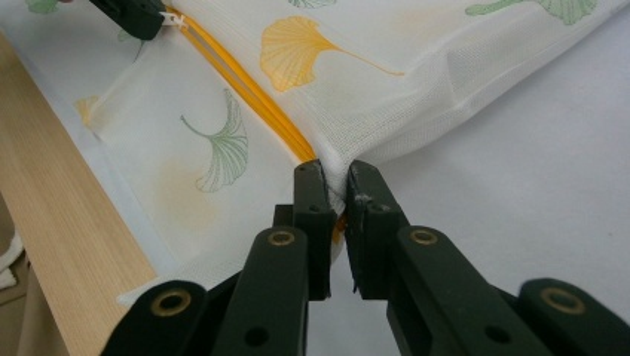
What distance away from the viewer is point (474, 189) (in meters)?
0.15

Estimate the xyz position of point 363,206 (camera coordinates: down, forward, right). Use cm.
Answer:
(0.7, 8.0, 1.2)

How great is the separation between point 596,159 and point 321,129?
4.90 inches

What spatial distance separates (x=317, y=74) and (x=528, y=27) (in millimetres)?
101

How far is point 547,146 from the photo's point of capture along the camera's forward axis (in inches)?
5.85

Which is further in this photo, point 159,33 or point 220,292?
point 159,33

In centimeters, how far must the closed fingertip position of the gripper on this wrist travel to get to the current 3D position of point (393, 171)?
6.0

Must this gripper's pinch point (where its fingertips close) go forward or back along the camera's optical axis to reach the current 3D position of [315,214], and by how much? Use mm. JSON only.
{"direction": "back", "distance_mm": 35}

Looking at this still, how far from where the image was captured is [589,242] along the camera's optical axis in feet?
0.43

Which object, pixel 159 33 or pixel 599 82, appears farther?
pixel 159 33

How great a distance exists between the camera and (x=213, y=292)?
6.5cm

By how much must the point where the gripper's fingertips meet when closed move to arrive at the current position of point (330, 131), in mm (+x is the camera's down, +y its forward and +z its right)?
(-23, 5, -3)

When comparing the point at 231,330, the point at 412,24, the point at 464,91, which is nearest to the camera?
the point at 231,330

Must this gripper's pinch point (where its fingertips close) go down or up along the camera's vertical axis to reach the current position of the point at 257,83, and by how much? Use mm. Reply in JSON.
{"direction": "up", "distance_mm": 55}

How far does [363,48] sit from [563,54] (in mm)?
100

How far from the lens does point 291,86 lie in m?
0.14

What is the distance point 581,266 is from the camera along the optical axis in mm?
130

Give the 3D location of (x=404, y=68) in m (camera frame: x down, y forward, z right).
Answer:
(-0.055, 0.162, 0.046)

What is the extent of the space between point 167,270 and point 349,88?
0.445 feet

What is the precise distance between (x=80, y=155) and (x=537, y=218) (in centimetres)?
27.8

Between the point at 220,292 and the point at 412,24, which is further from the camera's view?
the point at 412,24

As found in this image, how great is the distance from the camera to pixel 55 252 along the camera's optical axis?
0.671 feet

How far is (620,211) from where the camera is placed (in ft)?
0.44

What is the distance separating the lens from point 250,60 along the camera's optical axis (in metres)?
0.17

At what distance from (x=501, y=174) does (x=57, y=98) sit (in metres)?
0.31

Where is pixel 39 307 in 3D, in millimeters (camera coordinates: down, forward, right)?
(82, 200, -172)

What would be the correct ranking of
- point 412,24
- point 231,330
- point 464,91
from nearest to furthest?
1. point 231,330
2. point 464,91
3. point 412,24
